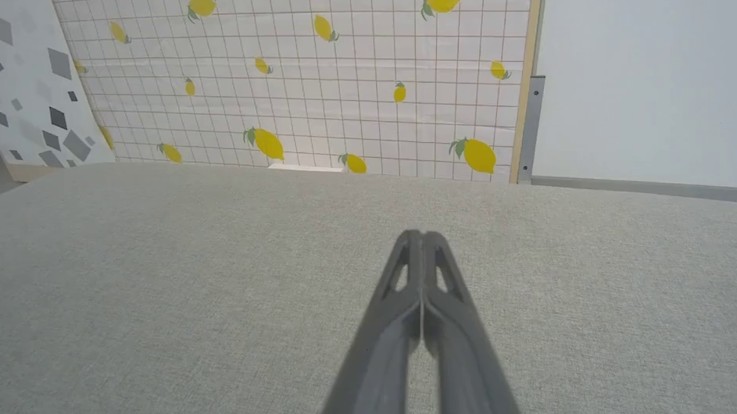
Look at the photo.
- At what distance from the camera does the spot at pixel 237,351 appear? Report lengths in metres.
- 0.265 metres
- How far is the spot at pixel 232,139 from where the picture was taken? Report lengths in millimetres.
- 1146 millimetres
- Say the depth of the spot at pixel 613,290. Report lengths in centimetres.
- 27.8 centimetres
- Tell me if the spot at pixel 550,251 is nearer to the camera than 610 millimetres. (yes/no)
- yes
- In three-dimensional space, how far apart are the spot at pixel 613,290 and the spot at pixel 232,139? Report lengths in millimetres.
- 1072 millimetres
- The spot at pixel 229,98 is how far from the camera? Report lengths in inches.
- 42.4 inches
